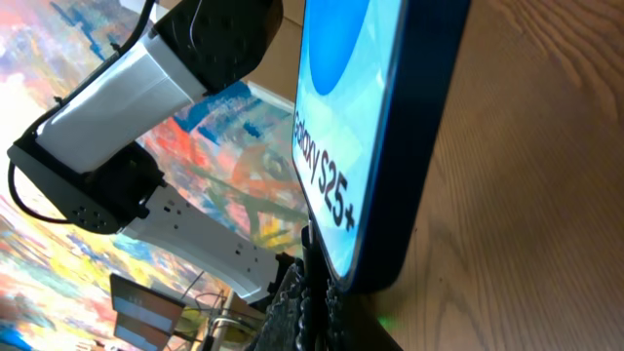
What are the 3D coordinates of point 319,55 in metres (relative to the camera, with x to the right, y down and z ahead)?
(0.003, -0.032, 0.086)

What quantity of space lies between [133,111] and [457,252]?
0.363 m

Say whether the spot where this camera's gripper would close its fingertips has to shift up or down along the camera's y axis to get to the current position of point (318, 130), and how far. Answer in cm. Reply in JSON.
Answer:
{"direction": "up", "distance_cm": 4.6}

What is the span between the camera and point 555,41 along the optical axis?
36.6cm

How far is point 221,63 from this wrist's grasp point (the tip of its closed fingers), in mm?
161

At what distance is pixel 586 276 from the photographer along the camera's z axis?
238mm

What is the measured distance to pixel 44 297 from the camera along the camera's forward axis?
2.236 metres

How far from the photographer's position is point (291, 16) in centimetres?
75.0

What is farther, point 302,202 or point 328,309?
point 302,202

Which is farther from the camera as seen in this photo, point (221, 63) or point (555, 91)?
point (555, 91)

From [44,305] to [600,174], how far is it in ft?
10.414

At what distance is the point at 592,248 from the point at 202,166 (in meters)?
1.077

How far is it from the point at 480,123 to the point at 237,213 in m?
1.028

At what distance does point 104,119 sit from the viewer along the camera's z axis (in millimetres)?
256

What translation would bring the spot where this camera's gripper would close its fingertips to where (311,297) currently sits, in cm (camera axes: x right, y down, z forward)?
(0.1, -0.5, -1.8)

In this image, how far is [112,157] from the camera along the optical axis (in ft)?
1.080

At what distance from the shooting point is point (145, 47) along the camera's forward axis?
0.207 metres

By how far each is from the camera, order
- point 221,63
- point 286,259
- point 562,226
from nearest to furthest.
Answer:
1. point 221,63
2. point 562,226
3. point 286,259

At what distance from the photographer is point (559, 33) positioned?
1.198 feet

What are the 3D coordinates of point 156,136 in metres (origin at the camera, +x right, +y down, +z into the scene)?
(-0.512, -0.128, 1.059)

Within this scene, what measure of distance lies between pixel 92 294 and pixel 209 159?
5.683ft

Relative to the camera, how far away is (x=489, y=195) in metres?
0.359

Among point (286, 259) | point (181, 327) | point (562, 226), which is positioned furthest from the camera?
point (181, 327)

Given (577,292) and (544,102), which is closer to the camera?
(577,292)

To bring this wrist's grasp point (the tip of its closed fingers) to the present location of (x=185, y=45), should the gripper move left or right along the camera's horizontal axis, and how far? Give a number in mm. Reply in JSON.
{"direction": "left", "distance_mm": 78}

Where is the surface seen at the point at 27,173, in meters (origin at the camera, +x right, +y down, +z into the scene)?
(-0.258, -0.001, 0.287)

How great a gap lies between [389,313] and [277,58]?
0.657m
